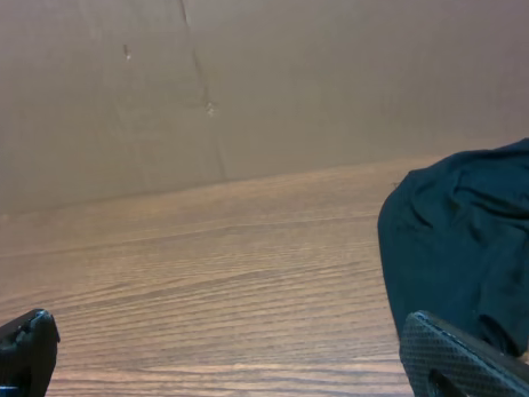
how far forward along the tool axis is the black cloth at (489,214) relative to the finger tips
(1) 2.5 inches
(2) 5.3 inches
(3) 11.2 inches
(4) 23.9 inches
3
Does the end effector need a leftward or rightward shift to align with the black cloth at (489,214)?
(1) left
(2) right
2
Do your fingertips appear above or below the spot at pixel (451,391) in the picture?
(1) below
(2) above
2
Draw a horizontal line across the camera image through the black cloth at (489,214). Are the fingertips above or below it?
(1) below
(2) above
1
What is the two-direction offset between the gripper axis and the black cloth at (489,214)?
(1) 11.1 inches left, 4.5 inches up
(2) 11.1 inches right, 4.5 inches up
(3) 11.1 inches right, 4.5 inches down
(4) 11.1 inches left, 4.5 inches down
3
